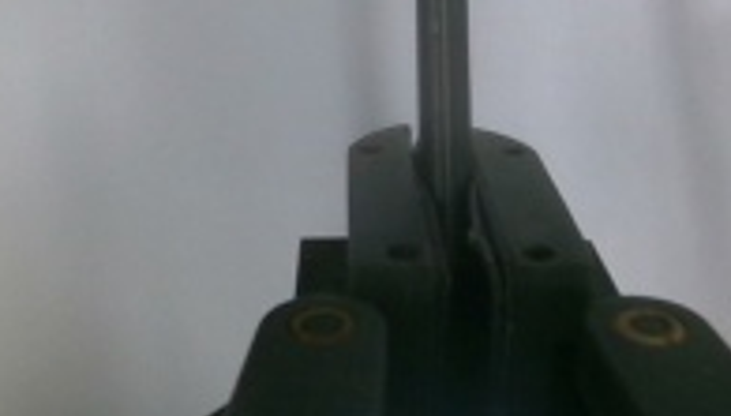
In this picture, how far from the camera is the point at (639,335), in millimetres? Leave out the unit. 70
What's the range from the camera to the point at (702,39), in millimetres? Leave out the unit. 155
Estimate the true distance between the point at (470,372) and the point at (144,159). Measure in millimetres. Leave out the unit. 101
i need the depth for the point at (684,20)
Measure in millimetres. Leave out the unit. 155
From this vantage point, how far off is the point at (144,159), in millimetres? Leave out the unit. 167
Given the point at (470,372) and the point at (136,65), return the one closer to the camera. point at (470,372)
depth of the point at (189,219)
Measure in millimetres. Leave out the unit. 165
